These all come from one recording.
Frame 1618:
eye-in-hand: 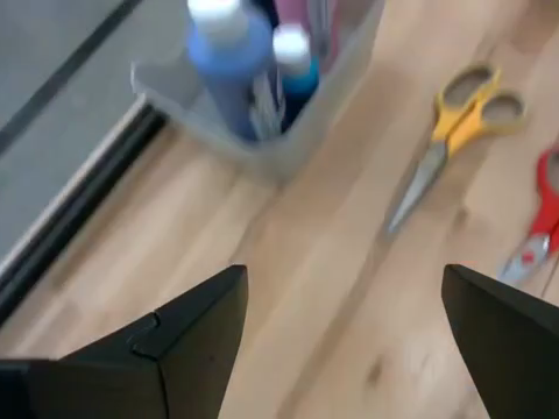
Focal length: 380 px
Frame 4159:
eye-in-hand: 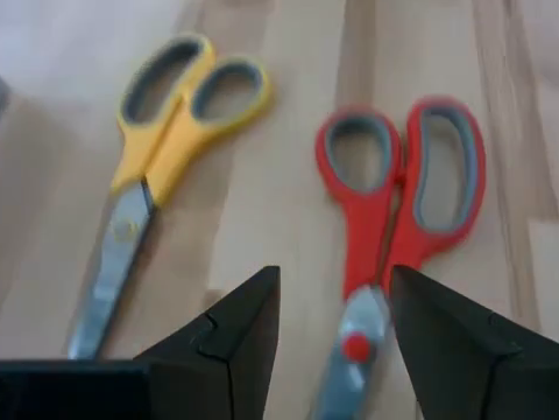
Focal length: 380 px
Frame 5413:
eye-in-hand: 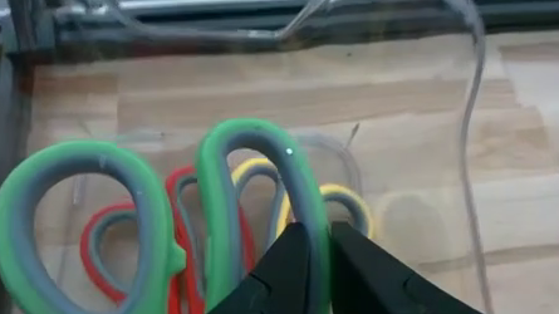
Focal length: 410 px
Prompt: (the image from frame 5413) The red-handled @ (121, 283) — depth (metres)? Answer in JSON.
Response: {"result_m": 0.179}

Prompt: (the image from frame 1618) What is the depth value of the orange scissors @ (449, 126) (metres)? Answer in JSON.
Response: {"result_m": 0.327}

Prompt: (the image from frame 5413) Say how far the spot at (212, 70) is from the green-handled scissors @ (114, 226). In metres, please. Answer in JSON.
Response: {"result_m": 0.097}

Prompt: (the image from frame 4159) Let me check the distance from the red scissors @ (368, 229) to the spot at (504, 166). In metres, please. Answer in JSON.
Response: {"result_m": 0.070}

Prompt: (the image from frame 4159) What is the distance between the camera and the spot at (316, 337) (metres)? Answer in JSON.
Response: {"result_m": 0.142}

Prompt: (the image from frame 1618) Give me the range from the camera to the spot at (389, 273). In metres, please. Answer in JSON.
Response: {"result_m": 0.298}

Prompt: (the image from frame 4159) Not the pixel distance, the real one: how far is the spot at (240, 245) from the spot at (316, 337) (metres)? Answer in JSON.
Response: {"result_m": 0.050}

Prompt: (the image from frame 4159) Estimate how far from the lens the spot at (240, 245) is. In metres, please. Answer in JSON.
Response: {"result_m": 0.163}

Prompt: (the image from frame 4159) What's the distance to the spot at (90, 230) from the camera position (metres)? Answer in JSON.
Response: {"result_m": 0.177}

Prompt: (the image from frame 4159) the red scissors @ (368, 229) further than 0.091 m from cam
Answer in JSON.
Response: {"result": true}

